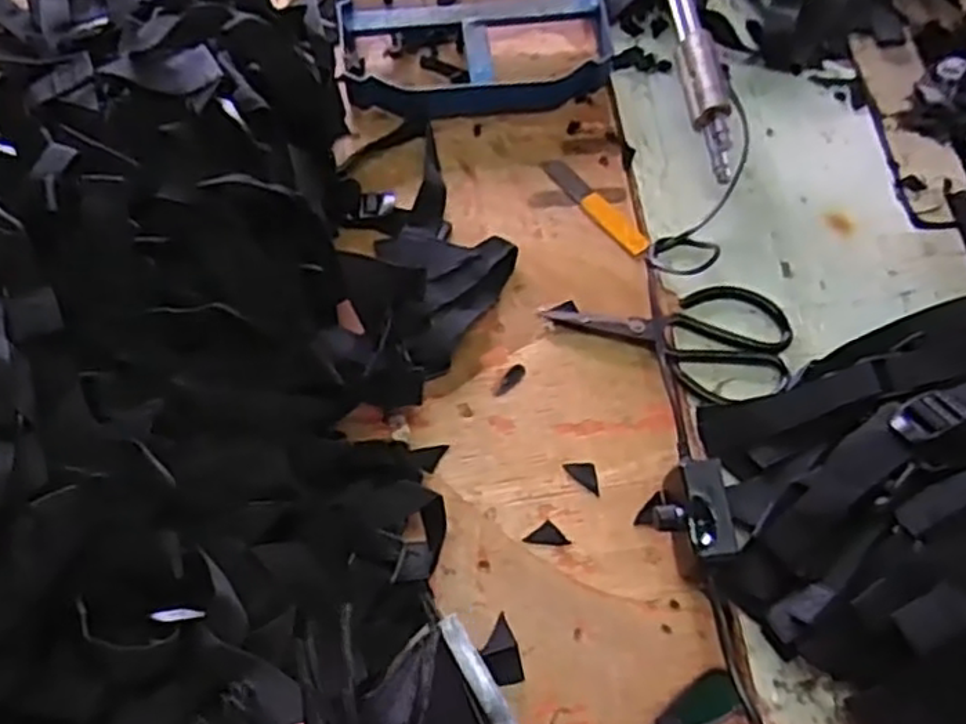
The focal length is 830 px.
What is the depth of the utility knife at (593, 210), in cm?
64.8
